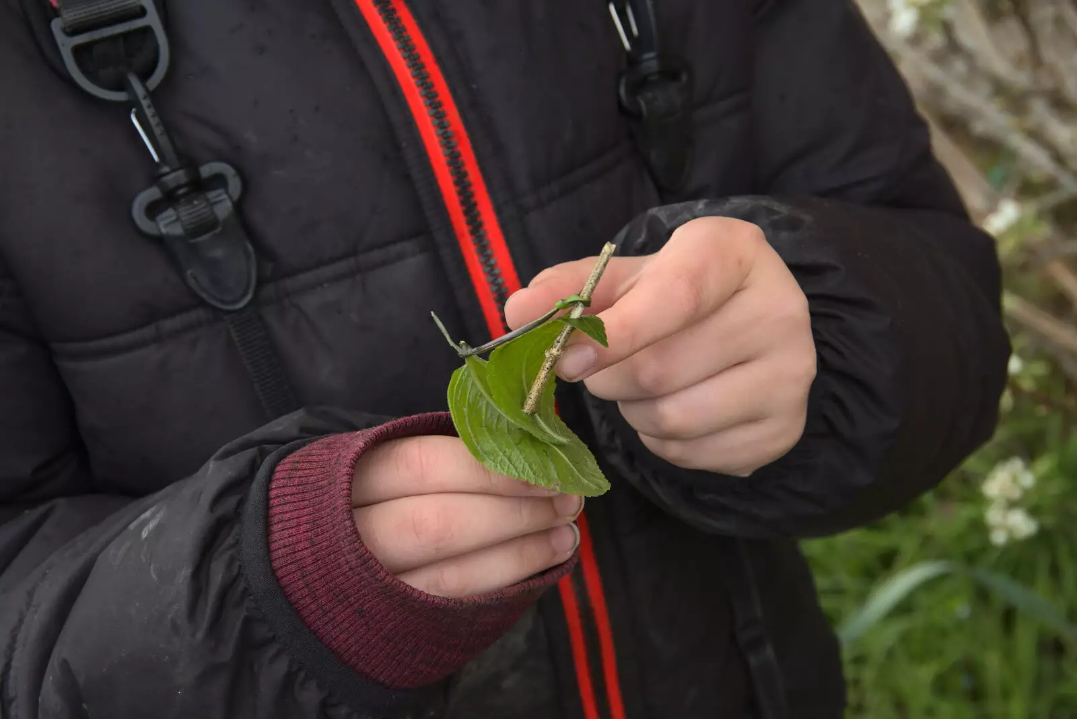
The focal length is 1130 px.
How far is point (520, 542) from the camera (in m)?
0.34
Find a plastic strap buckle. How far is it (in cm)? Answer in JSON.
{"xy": [660, 115], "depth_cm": 41.6}
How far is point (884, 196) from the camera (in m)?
0.46
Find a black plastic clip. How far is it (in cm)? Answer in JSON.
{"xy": [202, 231], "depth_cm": 36.2}
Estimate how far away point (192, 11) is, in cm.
36.4
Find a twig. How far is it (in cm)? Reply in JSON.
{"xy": [567, 330], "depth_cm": 29.0}
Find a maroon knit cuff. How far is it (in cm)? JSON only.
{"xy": [361, 582], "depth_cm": 31.6}
